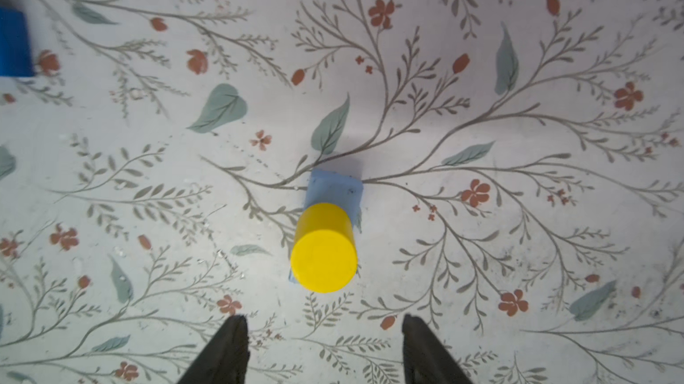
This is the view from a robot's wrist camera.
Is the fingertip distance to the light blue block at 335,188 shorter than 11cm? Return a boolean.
true
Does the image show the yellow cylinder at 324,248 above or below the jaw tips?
above
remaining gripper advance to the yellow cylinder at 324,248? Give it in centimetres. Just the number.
3.7
